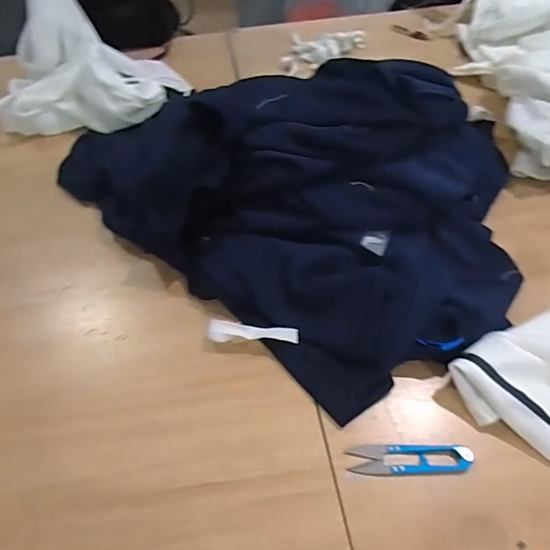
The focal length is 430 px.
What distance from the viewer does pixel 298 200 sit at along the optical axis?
520mm

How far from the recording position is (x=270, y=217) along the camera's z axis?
52.4 centimetres

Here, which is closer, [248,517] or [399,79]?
[248,517]

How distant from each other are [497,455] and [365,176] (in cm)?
32.4

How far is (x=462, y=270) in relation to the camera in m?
0.542

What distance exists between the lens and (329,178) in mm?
515

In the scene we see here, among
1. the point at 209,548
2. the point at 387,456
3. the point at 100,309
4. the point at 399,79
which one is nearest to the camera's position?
the point at 209,548

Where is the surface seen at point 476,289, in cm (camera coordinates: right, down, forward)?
(24.3, 1.7, 53.4)

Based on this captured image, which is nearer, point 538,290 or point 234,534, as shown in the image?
point 234,534

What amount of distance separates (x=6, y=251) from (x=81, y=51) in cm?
41.7

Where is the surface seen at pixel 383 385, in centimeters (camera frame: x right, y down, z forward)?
(11.8, 12.0, 47.7)

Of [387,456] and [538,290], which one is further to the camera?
[538,290]

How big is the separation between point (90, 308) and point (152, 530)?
28.7 centimetres

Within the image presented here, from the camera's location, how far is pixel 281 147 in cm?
52.6

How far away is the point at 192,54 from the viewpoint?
983 mm

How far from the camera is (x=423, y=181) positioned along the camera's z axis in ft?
1.696

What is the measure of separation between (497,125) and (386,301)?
455 millimetres

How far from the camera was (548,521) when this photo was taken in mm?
402

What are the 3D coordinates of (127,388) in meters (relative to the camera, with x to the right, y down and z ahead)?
(-0.169, 0.130, 0.490)

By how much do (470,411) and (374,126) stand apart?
1.082ft

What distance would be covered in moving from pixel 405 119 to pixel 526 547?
1.435ft

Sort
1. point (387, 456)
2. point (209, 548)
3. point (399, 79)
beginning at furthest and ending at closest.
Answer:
point (399, 79) → point (387, 456) → point (209, 548)

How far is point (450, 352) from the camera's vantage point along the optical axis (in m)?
0.473
